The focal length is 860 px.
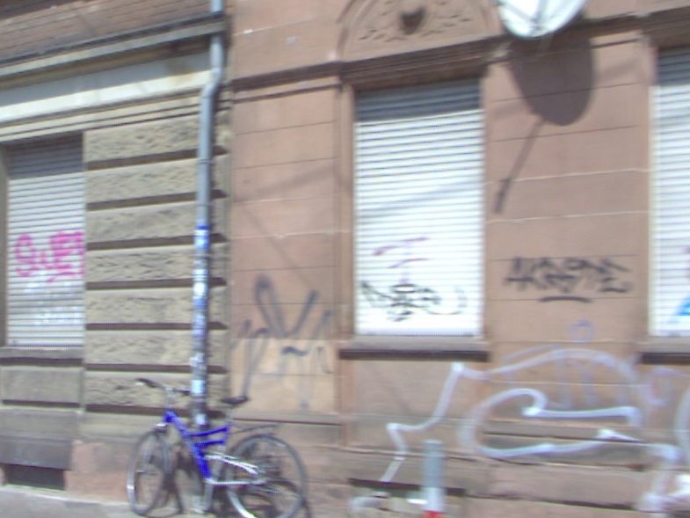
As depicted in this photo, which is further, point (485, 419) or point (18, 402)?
point (18, 402)

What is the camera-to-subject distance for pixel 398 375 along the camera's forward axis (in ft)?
22.4

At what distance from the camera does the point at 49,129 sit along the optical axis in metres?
8.04

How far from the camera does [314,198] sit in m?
7.10

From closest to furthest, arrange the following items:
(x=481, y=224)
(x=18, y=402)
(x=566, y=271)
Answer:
(x=566, y=271) → (x=481, y=224) → (x=18, y=402)

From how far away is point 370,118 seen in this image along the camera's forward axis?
7.30 meters

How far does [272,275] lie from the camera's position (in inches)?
281

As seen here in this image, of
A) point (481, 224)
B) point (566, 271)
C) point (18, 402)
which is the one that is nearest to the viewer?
point (566, 271)

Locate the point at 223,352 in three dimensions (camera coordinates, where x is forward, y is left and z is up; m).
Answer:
(7.21, 1.02, -0.75)

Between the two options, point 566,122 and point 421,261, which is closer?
point 566,122

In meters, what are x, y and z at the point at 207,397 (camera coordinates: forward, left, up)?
(7.17, 1.15, -1.11)

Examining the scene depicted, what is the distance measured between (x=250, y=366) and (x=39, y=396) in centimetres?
231

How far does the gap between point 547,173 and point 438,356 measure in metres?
1.46

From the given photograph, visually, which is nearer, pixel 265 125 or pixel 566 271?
pixel 566 271

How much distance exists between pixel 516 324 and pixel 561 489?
1.14 meters

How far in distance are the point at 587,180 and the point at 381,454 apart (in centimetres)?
236

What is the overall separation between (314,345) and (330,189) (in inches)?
47.5

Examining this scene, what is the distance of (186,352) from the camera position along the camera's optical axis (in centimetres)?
729

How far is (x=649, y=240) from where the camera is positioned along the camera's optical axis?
6.34 meters

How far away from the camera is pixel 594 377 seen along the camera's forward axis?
6328 millimetres

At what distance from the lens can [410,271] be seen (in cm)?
706

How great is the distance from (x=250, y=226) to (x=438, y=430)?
86.3 inches

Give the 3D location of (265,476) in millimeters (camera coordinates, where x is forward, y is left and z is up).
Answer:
(6620, 606, -1612)
